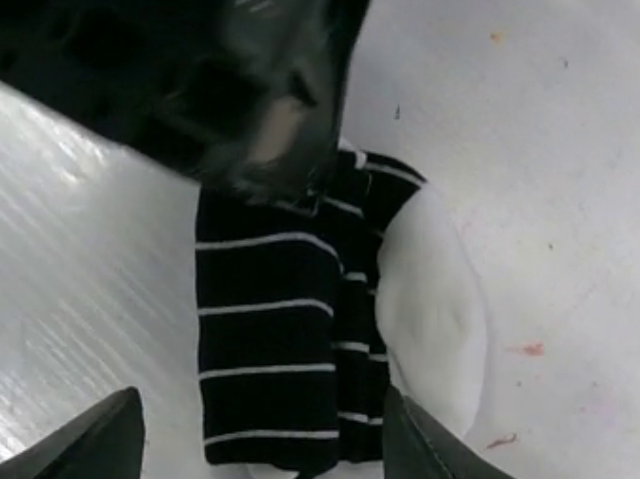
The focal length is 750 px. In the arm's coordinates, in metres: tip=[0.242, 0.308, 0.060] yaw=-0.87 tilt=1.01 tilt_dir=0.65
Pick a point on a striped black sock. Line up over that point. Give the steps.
Striped black sock: at (294, 362)
Spot straight below the gripper: (255, 413)
Error right in the picture ≈ 0.009 m
Error up in the picture ≈ 0.012 m
Picture right, in the arm's axes = (cos(yaw), sin(yaw)) = (cos(-0.87), sin(-0.87)) = (0.645, -0.764)
Picture up, in the arm's axes = (-sin(yaw), cos(yaw)) = (0.764, 0.645)
Move = error right × picture right + error up × picture up = 0.009 × (0.645, -0.764) + 0.012 × (0.764, 0.645) = (0.015, 0.001) m
Target = tip + move = (0.242, 0.308) + (0.015, 0.001) = (0.257, 0.309) m
Distance to move = √(0.015² + 0.001²) = 0.015 m
Already lined up (within 0.02 m)? 0.015 < 0.02, so yes
